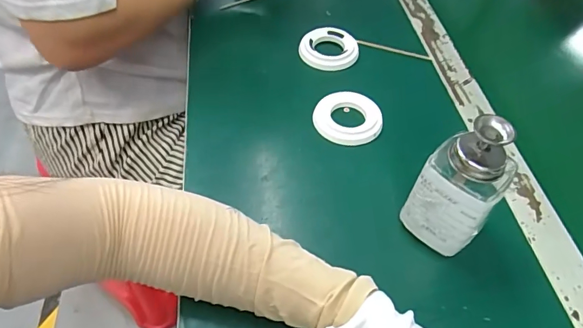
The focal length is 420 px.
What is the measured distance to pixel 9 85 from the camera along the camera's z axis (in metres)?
0.59

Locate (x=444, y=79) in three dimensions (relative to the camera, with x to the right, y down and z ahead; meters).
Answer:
(0.186, -0.102, 0.513)

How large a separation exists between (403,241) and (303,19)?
1.201 feet

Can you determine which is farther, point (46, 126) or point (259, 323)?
point (46, 126)

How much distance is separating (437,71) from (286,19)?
0.727 ft

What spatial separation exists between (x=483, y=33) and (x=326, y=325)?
4.584 ft

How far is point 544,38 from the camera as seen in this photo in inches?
57.18

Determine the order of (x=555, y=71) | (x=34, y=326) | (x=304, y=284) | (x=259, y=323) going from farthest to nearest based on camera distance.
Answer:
1. (x=555, y=71)
2. (x=34, y=326)
3. (x=259, y=323)
4. (x=304, y=284)

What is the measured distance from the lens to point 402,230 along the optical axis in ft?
1.24

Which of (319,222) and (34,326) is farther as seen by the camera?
(34,326)

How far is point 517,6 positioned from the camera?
1305 millimetres

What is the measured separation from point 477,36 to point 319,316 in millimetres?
1389

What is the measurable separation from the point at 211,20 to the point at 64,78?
0.704ft

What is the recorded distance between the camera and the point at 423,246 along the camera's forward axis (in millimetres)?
367

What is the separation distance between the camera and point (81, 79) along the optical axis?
22.44 inches

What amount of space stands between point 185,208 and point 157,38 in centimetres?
38.1

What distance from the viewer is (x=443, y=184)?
0.31m

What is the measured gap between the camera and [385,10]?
23.66 inches

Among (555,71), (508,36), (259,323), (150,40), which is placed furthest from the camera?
(555,71)

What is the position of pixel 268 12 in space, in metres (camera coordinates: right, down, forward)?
(-0.034, -0.224, 0.623)

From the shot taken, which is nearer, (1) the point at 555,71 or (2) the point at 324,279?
(2) the point at 324,279

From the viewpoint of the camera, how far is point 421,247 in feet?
1.21

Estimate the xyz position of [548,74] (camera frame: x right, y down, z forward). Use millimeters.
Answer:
(952, -329, 1565)
